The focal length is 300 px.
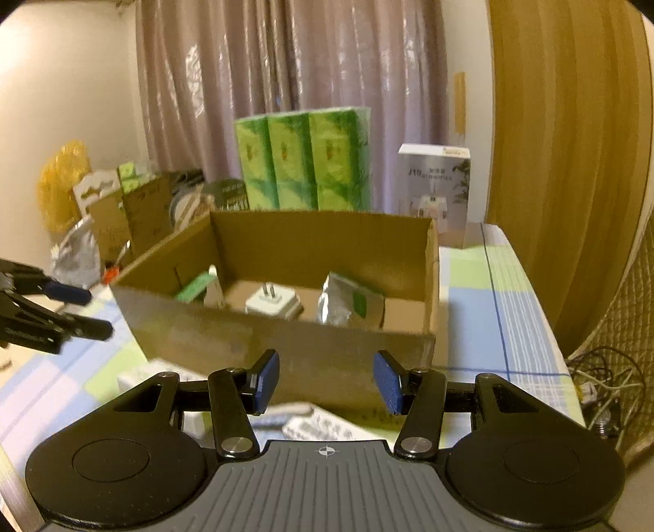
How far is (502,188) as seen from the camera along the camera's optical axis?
2.038 feet

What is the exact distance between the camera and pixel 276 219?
1.360 ft

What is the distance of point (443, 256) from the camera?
53.1cm

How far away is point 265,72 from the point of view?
1240 millimetres

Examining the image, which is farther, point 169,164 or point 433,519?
point 169,164

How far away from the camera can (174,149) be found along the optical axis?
165.5 centimetres

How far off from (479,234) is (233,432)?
0.661m

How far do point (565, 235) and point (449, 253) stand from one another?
0.405 m

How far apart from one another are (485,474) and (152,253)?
392mm

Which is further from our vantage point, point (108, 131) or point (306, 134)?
point (108, 131)

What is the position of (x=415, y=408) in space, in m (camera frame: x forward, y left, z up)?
(0.070, -0.023, -0.032)

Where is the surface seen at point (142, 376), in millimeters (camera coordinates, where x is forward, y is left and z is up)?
(270, 193, -100)

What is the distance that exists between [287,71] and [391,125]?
1.935ft

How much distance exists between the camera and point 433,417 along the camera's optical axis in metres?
0.066

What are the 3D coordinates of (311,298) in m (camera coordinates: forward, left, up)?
(0.441, 0.021, -0.024)

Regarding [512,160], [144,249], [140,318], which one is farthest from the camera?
[144,249]

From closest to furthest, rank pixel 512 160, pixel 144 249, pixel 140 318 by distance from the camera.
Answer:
1. pixel 140 318
2. pixel 512 160
3. pixel 144 249

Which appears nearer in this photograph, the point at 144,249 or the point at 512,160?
the point at 512,160

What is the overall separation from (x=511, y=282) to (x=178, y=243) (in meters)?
0.516

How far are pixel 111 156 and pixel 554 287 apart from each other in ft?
7.449

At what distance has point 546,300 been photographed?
0.718m

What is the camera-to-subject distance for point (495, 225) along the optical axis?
0.642 meters

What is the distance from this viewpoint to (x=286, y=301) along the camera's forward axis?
39.7 cm
